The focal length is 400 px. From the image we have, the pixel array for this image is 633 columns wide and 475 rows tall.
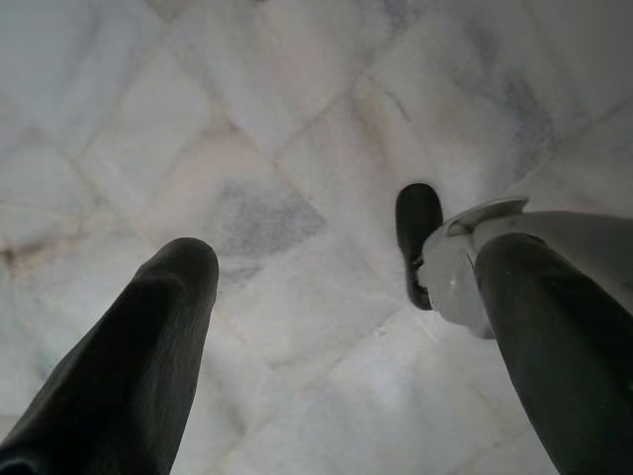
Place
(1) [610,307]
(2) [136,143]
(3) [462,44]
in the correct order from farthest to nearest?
(2) [136,143]
(3) [462,44]
(1) [610,307]

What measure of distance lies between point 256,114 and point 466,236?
405 mm

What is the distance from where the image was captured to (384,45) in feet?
1.850

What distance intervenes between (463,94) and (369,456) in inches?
22.40

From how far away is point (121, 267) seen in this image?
647 mm

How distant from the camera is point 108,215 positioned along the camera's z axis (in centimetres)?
64.0

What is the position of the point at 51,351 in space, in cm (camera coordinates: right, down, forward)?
(-45.9, 19.9, 68.2)

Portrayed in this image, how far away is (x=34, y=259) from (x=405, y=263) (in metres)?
0.608

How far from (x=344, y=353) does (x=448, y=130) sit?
0.367 metres

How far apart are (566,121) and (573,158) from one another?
0.173 ft

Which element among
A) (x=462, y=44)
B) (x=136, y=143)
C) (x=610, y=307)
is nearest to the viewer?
(x=610, y=307)

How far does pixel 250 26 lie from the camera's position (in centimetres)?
58.0

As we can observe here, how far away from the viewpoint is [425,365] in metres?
0.610

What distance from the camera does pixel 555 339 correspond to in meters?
0.070

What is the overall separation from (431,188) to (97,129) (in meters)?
0.521

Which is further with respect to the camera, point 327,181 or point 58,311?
point 58,311

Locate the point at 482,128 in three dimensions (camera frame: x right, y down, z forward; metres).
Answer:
(0.228, -0.151, 0.563)

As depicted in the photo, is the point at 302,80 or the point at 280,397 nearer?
the point at 302,80

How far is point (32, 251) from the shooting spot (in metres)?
0.665

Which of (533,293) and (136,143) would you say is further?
(136,143)

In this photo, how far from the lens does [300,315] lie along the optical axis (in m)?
0.623

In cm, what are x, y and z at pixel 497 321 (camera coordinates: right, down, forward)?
(4.1, 2.0, 9.4)

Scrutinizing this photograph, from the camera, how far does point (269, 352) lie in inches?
25.05
